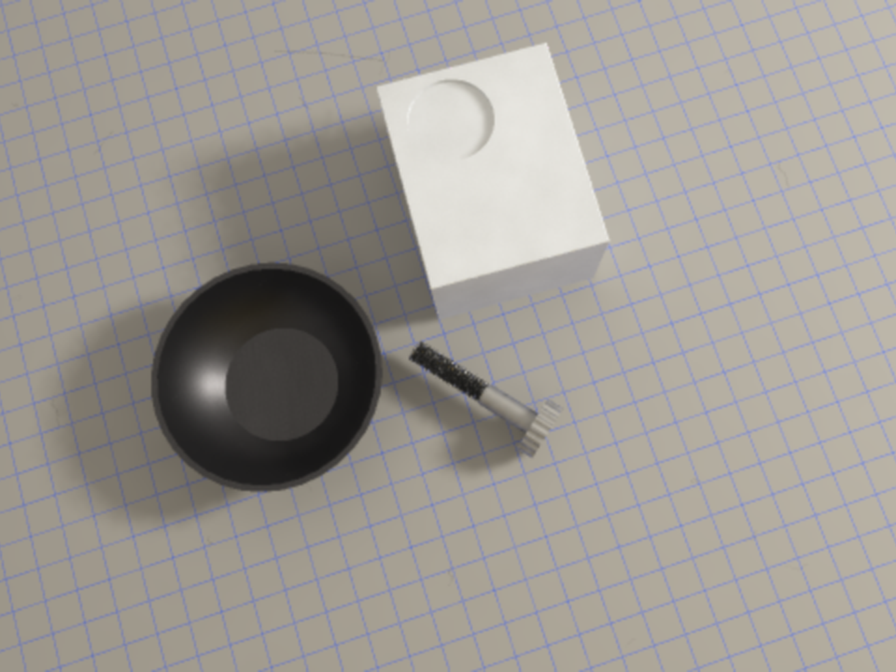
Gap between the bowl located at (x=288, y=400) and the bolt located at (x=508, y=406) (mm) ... 18
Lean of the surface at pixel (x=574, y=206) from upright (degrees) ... 90
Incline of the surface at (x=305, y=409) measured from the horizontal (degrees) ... 0
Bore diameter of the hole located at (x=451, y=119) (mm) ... 41
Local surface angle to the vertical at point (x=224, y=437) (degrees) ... 46
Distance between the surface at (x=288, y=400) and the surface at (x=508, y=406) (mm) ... 112
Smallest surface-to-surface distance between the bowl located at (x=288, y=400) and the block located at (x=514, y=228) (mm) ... 32
